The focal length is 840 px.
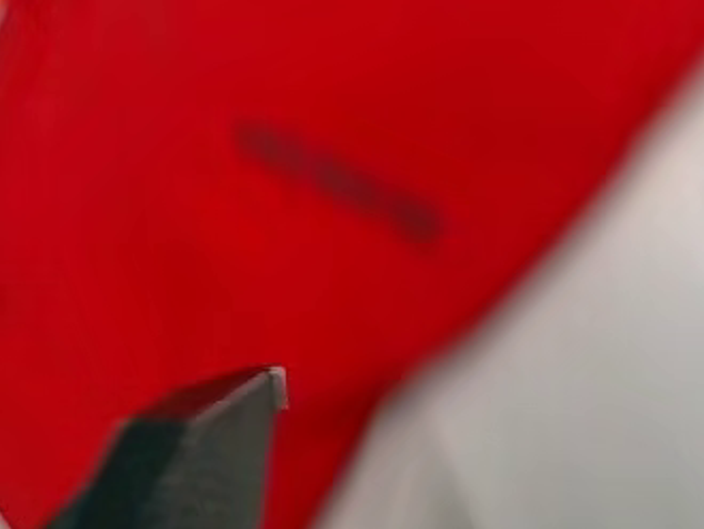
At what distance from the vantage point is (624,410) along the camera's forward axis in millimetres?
135

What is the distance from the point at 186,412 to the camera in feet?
0.26

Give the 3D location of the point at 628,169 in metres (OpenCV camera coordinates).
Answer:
(0.051, -0.018, 0.152)

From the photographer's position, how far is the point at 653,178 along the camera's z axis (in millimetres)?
148

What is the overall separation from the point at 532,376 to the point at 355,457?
0.04m

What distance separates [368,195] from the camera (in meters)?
0.18

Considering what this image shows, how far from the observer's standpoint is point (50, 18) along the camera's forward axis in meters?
0.32

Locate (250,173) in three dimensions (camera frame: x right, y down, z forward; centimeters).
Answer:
(-2.3, -2.1, 20.8)

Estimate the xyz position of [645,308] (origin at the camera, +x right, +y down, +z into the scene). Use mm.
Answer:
(51, 7, 140)

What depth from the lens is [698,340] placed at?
0.13m

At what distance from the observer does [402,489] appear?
16.3cm

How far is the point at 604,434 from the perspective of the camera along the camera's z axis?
0.448 feet

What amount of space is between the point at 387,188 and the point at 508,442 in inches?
2.33

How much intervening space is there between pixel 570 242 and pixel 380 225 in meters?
0.04

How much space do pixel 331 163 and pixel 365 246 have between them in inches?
0.92

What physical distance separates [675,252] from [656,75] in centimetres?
3.5

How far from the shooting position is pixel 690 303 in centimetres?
13.5
